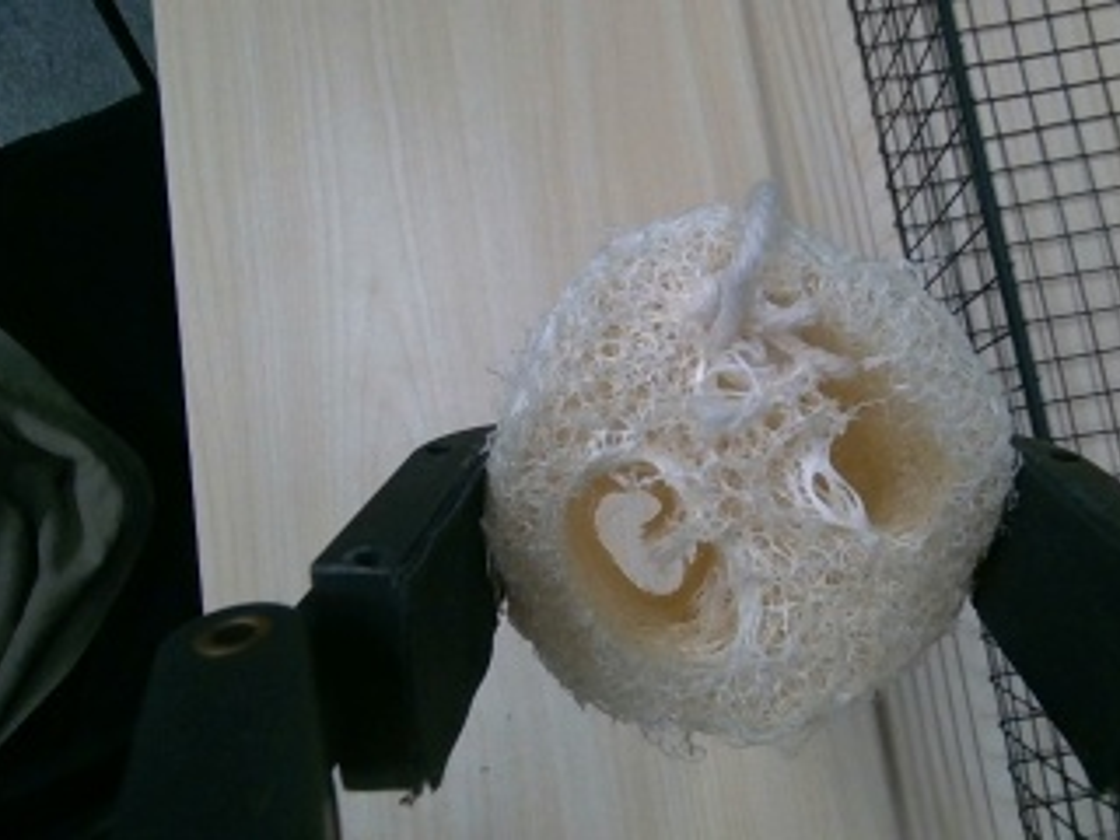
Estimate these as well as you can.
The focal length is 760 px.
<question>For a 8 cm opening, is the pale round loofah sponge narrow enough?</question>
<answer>Yes.</answer>
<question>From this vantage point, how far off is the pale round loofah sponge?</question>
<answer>7.1 cm.</answer>
